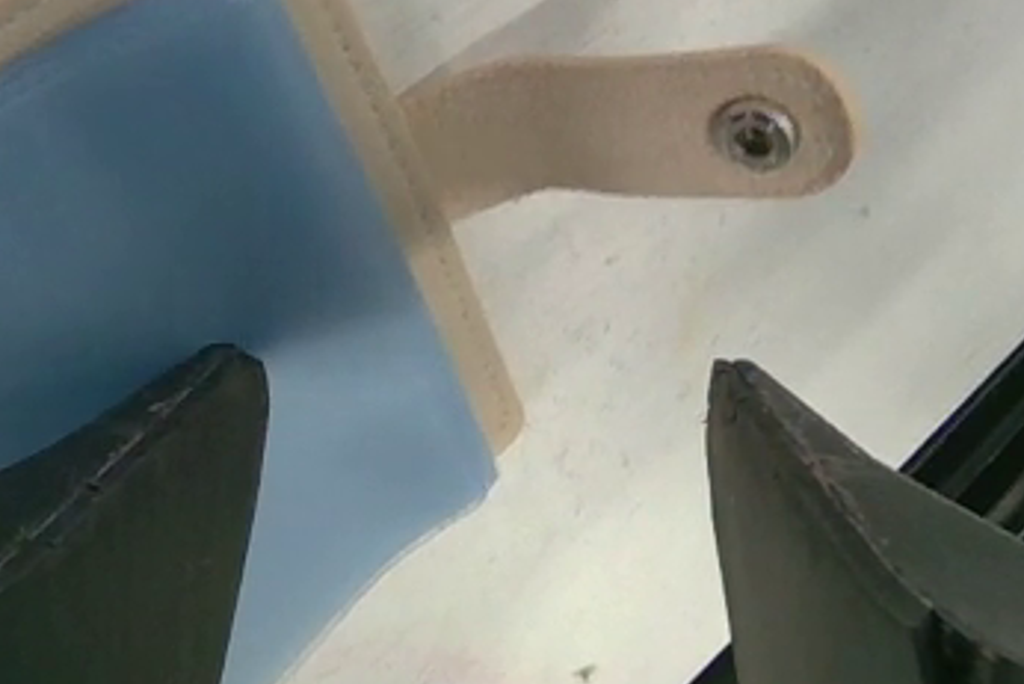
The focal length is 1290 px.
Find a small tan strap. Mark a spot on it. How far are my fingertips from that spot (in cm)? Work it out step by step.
Where the fingertips would meet: pixel (478, 381), depth ≈ 14.9 cm
Small tan strap: pixel (682, 122), depth ≈ 15.6 cm
Ahead = object depth - fingertip depth = 15.6 - 14.9 = 0.7 cm
Right of the fingertips ≈ 2.4 cm
Down from the fingertips ≈ -3.1 cm
Straight-line distance = √(ahead² + right² + down²) = √(0.7² + 2.4² + (-3.1)²) = 4.0 cm
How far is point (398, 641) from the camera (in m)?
0.208
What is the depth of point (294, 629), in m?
0.177
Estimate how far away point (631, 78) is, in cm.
15.7
